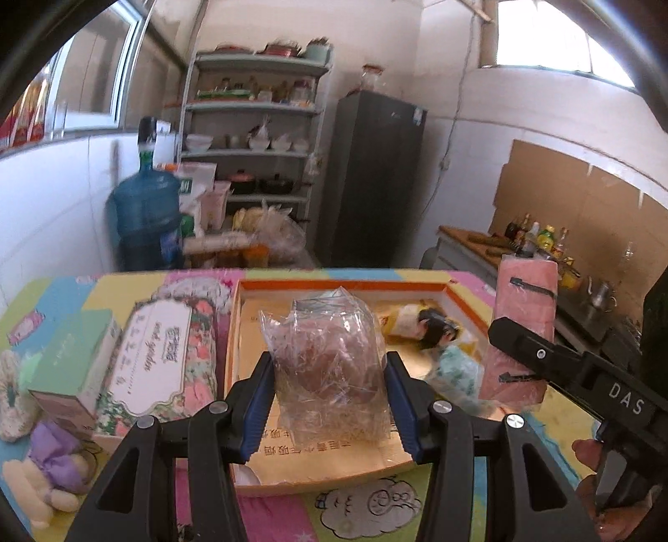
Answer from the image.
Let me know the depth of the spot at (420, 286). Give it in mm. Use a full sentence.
The estimated depth of the spot at (420, 286) from the camera is 356 mm.
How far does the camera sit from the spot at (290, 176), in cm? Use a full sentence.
The estimated depth of the spot at (290, 176) from the camera is 194.3 cm.
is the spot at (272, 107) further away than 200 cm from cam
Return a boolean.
False
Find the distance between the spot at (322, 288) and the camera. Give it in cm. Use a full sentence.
The camera sees the spot at (322, 288) at a depth of 31.6 cm.
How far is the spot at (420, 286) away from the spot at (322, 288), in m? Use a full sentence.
In the real scene, the spot at (420, 286) and the spot at (322, 288) are separated by 0.146 m, point to point.
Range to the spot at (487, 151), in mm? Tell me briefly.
The spot at (487, 151) is at a depth of 1282 mm.
